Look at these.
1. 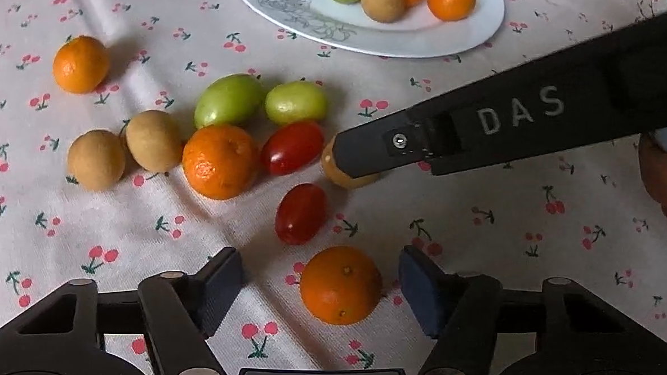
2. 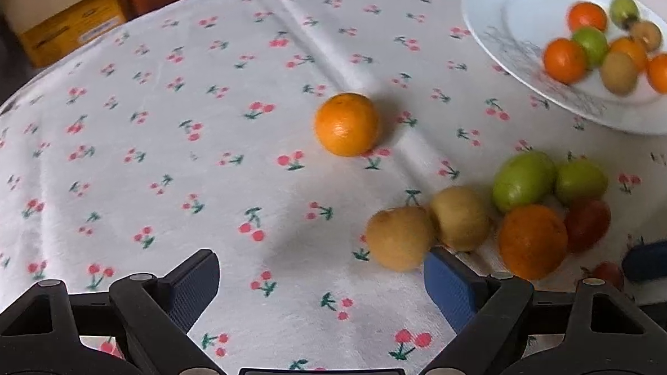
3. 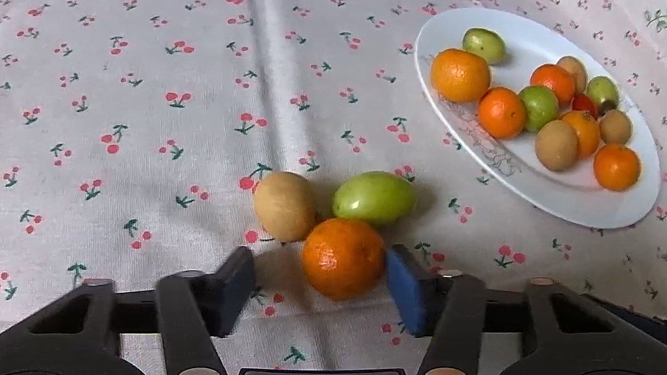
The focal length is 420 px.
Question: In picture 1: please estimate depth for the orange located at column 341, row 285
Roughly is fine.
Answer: 143 millimeters

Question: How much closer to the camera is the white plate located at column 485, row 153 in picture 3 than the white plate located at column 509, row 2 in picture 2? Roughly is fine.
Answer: 85 millimeters

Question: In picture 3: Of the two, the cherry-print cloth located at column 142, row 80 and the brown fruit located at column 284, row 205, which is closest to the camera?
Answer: The brown fruit

